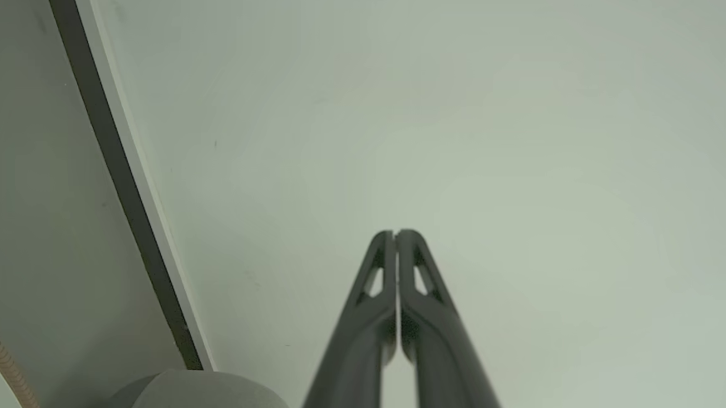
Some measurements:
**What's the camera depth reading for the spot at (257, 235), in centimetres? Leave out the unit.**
77.2

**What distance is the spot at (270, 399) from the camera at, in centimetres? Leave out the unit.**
67.6

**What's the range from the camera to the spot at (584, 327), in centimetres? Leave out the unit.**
81.7

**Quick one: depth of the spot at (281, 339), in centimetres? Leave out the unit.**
91.1

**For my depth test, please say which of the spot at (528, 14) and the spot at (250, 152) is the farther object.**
spot at (250, 152)

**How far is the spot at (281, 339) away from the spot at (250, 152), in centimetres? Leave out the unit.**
45.1

